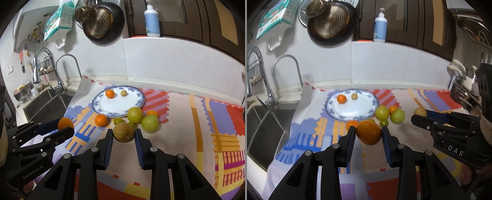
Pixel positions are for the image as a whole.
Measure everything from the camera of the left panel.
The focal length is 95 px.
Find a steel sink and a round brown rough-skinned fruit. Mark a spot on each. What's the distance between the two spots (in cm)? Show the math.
Steel sink: pixel (44, 104), depth: about 50.9 cm
Round brown rough-skinned fruit: pixel (123, 133), depth: about 10.7 cm
Offset in the image plane: about 58.0 cm
Depth offset = 50.9 - 10.7 = 40.2 cm
Straight-line distance = sqrt(offset in the image plane^2 + depth offset^2) = sqrt(58.0^2 + 40.2^2) = 70.6 cm
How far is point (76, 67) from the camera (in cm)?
53.9
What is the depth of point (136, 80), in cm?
43.5
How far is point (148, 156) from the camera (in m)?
0.069
